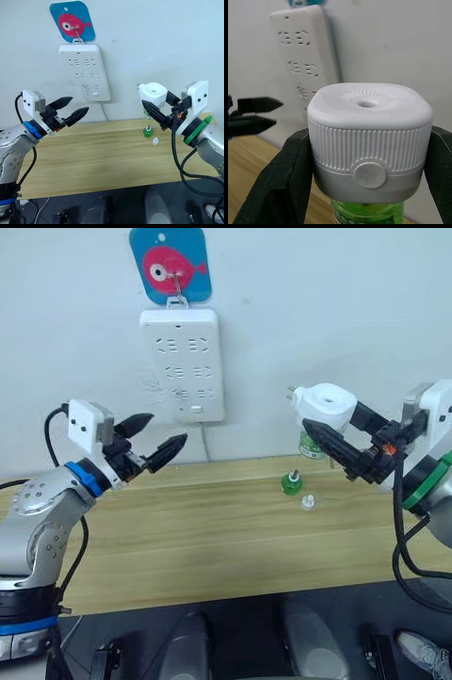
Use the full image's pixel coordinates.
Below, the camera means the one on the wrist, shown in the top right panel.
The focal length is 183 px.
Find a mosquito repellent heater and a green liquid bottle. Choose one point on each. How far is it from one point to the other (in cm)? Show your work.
Mosquito repellent heater: pixel (369, 135), depth: about 6.7 cm
Green liquid bottle: pixel (365, 212), depth: about 8.3 cm
Offset across the image: about 3.7 cm
Depth offset = 8.3 - 6.7 = 1.6 cm
Total distance = sqrt(offset across the image^2 + depth offset^2) = sqrt(3.7^2 + 1.6^2) = 4.0 cm
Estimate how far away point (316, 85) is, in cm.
23.8
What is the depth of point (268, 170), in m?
0.062
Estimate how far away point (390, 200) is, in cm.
7.6
